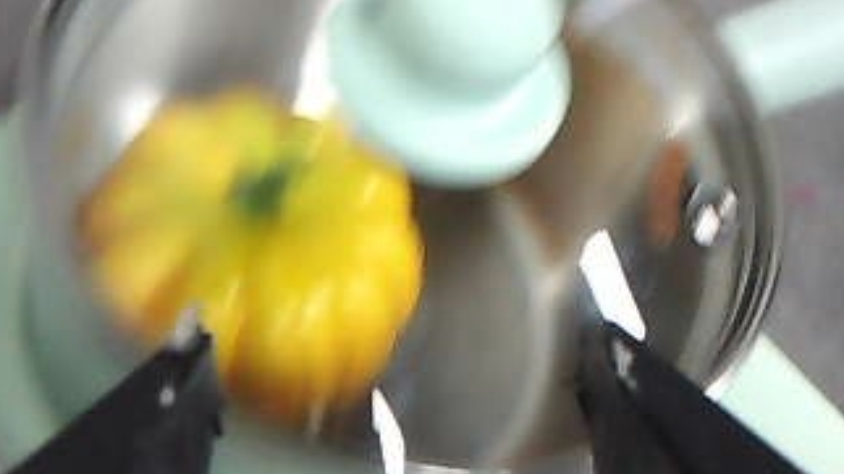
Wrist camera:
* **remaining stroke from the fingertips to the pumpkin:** 12.6 cm
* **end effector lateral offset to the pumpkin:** 3.3 cm left
